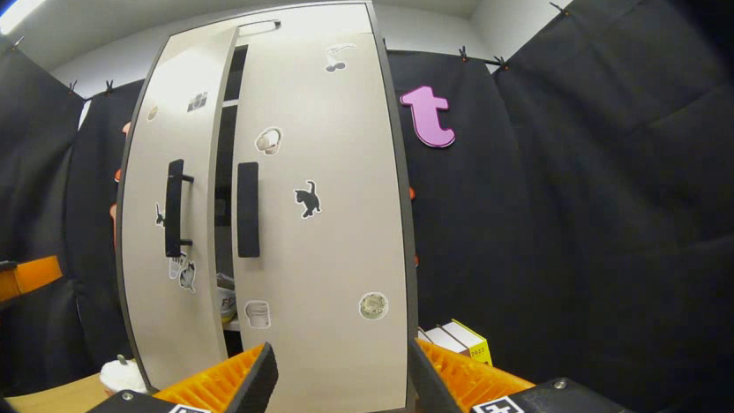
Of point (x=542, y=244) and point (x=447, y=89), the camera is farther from point (x=447, y=89).
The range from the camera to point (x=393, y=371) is thirty-nine centimetres.
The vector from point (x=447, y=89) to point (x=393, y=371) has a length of one hundred ten centimetres.
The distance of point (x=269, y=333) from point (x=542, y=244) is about ninety centimetres.
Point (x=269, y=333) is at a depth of thirty-nine centimetres.
